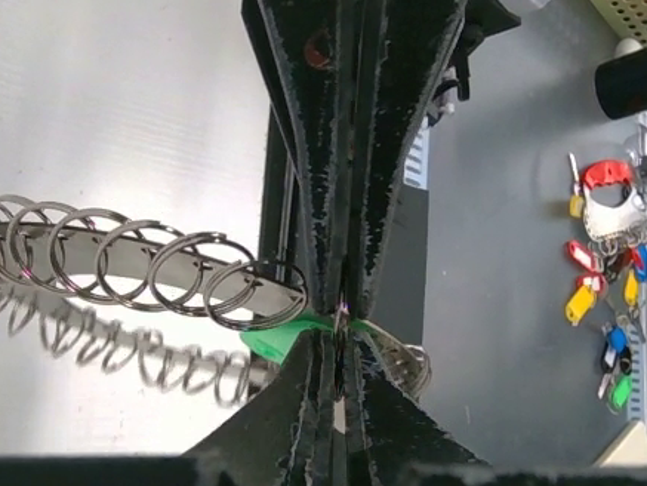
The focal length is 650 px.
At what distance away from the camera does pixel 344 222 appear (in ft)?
0.40

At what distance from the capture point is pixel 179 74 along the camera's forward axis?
1.370 feet

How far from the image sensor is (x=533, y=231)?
2.062 ft

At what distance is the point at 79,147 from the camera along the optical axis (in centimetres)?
37.3

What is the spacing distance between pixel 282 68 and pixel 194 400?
0.32 meters

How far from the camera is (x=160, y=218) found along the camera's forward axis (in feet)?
1.30

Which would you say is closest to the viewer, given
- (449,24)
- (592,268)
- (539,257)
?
(449,24)

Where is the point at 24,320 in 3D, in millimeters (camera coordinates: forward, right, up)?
(342, -157, -41)

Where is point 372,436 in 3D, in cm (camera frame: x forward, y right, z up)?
(8.4, 0.7, -2.6)

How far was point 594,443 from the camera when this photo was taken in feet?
2.12

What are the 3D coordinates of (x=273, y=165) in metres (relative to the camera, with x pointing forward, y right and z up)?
(0.451, -0.035, 0.054)

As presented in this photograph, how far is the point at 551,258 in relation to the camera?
642mm

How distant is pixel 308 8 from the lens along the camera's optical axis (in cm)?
10.4

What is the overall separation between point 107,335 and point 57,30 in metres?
0.18

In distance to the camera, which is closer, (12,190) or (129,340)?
(12,190)

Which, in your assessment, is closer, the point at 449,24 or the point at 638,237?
the point at 449,24

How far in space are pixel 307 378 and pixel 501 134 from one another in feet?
1.81

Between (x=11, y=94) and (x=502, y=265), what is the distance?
0.42 m

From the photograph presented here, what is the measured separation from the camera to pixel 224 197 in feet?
1.39

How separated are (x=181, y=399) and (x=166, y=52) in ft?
0.71

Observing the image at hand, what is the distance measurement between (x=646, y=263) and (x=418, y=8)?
751mm

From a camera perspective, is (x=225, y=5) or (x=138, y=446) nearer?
(x=138, y=446)

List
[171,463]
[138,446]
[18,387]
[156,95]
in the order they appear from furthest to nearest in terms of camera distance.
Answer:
[156,95] → [138,446] → [18,387] → [171,463]
